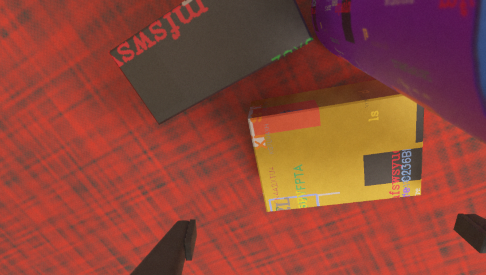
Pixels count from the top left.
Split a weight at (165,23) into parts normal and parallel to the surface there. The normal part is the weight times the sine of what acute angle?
90 deg.
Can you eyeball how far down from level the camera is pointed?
66 deg.
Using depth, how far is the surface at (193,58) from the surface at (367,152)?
94 mm.
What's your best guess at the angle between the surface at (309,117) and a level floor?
0 deg.
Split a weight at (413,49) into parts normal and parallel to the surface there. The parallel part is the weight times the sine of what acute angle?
90 deg.
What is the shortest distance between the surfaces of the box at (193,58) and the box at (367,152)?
22 mm.
